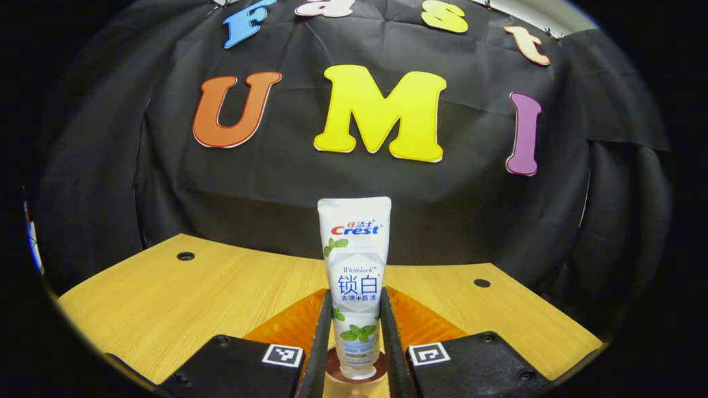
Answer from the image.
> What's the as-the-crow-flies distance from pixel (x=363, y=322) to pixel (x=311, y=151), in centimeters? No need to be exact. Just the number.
49
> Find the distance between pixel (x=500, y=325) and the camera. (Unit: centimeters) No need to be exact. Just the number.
27
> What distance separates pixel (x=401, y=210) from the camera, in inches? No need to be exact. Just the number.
22
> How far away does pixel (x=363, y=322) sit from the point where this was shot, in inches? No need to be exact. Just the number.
5
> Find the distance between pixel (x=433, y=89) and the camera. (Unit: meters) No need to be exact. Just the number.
0.52
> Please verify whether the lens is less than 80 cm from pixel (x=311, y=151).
Yep.
